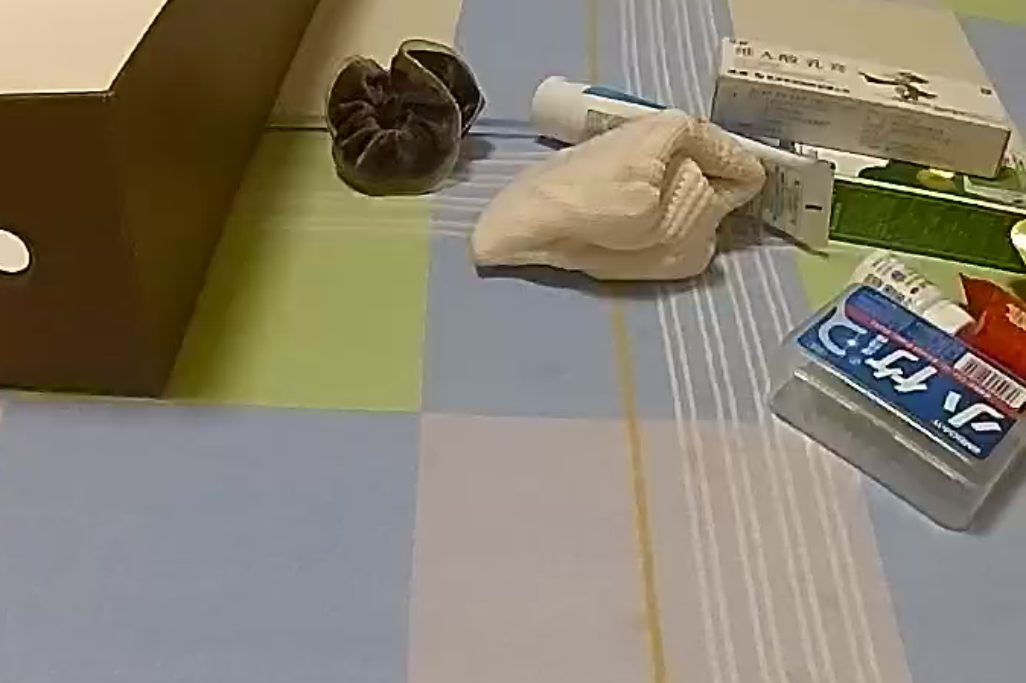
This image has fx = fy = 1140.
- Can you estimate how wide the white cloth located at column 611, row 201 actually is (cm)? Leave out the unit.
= 5.5
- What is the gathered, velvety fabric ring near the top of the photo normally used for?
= Tying back hair
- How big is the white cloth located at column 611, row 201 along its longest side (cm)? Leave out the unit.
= 10.1
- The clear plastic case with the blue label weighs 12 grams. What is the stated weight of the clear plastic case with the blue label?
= The clear plastic case weighs 12 grams.
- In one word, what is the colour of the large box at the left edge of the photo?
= Brown
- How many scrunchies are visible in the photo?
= One scrunchie
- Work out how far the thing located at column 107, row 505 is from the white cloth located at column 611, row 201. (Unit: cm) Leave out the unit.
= 19.0
